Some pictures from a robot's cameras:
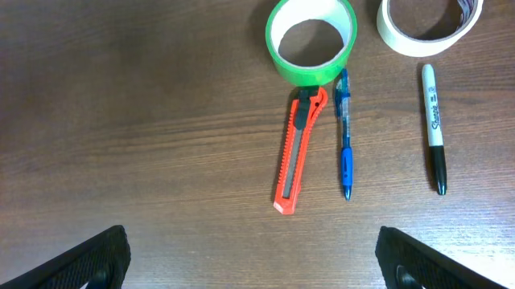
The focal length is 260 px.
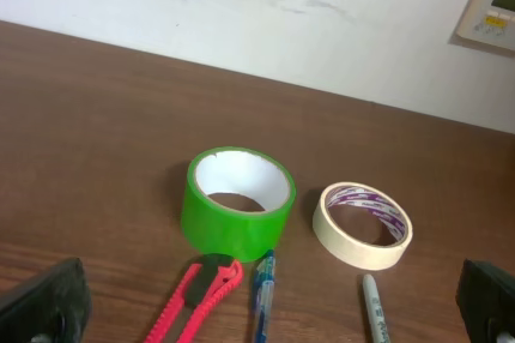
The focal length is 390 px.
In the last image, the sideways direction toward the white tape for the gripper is right.
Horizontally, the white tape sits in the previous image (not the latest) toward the right.
